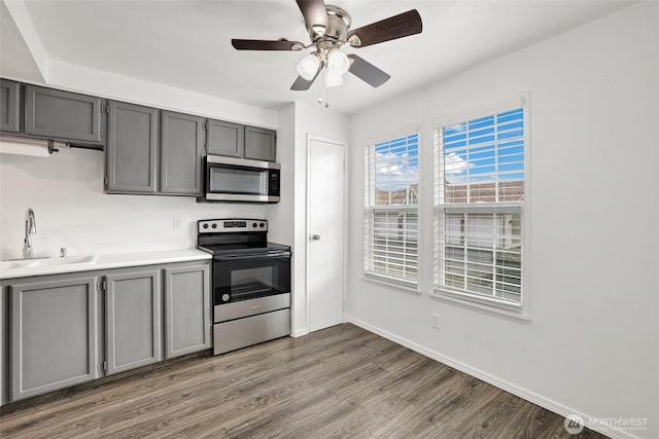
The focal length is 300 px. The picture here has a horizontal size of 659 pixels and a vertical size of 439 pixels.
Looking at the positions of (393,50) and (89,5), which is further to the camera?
(393,50)

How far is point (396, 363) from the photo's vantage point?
104 inches

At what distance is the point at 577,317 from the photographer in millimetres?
1896

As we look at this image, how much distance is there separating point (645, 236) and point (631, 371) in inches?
30.1

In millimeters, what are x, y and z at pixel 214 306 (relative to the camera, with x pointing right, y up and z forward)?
(-1044, -796, 2738)

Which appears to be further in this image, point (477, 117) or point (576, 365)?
point (477, 117)

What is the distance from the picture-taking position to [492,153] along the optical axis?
2316mm

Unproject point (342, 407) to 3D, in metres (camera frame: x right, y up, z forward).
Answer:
(0.09, -1.27, 2.04)

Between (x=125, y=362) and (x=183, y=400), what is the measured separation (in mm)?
630

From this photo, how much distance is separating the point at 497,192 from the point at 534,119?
54 cm

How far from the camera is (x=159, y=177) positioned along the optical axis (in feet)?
8.93

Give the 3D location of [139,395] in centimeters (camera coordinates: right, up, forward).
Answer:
(-136, -126, 216)

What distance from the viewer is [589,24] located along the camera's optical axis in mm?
1833

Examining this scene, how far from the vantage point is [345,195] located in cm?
356

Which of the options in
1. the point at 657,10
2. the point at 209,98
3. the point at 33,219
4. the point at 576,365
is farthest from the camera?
the point at 209,98

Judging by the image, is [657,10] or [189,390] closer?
[657,10]

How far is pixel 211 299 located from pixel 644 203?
3.10 m

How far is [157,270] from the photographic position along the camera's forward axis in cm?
245

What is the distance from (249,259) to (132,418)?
142 centimetres

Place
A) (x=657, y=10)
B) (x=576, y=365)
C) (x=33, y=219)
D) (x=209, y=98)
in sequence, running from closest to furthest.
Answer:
(x=657, y=10)
(x=576, y=365)
(x=33, y=219)
(x=209, y=98)

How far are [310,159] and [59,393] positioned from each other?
2798mm

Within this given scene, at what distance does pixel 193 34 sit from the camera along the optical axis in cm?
197

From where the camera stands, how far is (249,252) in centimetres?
290
